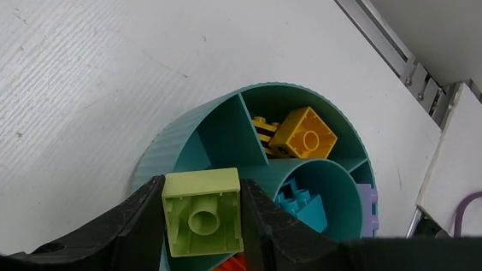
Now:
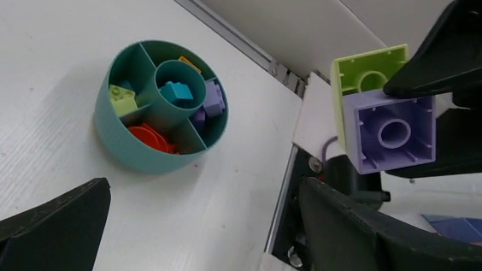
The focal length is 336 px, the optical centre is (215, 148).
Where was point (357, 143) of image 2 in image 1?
moved
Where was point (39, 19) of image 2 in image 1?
out of view
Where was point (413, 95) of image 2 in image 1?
moved
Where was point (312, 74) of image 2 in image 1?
[462, 87]
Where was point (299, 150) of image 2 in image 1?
[424, 216]
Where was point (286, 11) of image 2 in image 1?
out of view
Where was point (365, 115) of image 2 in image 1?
moved
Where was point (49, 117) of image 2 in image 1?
[48, 191]
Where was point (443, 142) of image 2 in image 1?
moved
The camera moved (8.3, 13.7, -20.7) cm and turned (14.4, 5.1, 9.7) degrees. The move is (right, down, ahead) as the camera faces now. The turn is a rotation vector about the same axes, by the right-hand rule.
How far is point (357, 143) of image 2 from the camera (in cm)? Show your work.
Match in image 1: it moved, so can't triangulate
Depth by eye ≈ 14.3 cm
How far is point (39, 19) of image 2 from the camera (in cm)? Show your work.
Match in image 1: out of view, so can't triangulate
Depth by eye ≈ 43.7 cm
